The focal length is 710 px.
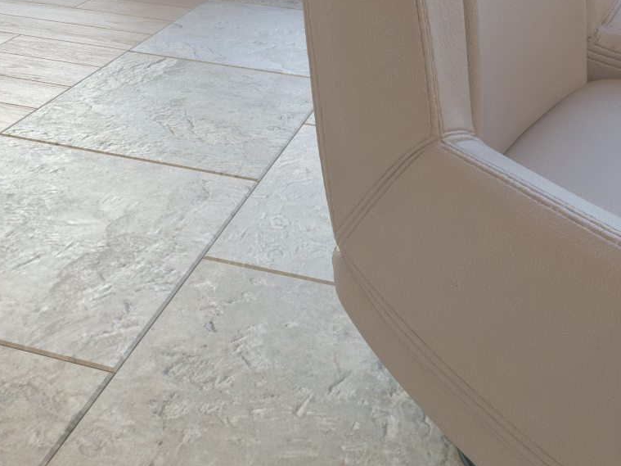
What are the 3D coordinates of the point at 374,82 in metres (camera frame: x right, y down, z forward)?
(0.06, -0.14, 0.69)

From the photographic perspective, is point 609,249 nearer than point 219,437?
Yes

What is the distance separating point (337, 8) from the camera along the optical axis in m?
0.70

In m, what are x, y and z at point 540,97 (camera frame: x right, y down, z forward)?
(0.31, -0.18, 1.01)

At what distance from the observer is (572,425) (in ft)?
1.84

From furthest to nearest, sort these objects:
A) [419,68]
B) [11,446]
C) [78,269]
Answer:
[78,269] > [11,446] > [419,68]

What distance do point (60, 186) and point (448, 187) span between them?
1.20 m

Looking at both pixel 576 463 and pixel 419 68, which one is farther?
pixel 419 68

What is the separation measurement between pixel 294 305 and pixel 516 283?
74 centimetres

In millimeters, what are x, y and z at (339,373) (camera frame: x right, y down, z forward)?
(48, 227, 1143)

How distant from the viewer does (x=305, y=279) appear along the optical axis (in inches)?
54.1

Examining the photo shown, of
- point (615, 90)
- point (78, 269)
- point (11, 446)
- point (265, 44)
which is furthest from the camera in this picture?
point (265, 44)

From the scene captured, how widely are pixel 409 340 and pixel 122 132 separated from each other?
1.38 meters

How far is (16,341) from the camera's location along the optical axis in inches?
46.0

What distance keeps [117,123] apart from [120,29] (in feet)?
2.68

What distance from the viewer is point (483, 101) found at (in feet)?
2.60

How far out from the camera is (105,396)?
1.07m

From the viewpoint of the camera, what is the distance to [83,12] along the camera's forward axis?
2.77 m

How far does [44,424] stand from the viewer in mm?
1012

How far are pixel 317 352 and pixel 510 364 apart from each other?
611 millimetres

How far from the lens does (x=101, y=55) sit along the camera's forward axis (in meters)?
2.38

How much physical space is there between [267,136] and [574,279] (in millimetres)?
1436

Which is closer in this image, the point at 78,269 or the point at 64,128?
the point at 78,269
